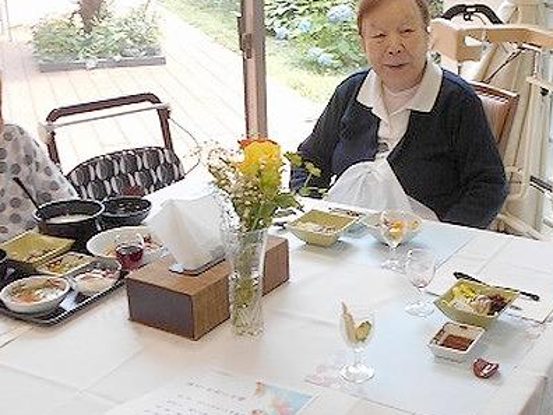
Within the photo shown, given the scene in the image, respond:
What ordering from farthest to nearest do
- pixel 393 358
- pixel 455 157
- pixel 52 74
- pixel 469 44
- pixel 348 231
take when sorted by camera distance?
pixel 52 74 > pixel 469 44 > pixel 455 157 > pixel 348 231 > pixel 393 358

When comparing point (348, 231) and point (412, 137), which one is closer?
point (348, 231)

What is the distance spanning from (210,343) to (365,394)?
320mm

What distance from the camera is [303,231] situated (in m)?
1.82

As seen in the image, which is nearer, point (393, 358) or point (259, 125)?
point (393, 358)

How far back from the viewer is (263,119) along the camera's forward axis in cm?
365

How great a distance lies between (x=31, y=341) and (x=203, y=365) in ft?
1.07

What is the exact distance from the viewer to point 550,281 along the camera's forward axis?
1606 mm

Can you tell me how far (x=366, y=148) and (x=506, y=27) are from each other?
2.63 feet

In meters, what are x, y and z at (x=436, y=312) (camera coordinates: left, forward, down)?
(-0.30, 1.48, 0.20)

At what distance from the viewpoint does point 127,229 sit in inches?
72.4

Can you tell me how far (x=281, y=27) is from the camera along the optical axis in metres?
3.71

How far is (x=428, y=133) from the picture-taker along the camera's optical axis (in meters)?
2.30

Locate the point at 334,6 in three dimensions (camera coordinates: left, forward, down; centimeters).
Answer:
(-30, 409, -102)

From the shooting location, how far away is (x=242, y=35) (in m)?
3.51

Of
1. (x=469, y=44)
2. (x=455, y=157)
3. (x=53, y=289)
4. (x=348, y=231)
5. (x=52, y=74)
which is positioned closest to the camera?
(x=53, y=289)

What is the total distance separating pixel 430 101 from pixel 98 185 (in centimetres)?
100

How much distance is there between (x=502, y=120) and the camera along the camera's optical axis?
2555mm

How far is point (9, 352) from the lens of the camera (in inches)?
55.6

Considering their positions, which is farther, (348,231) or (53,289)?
(348,231)

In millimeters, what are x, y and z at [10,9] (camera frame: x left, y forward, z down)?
(966, 3125, -725)

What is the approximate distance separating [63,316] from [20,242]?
35 cm

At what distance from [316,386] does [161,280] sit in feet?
1.21
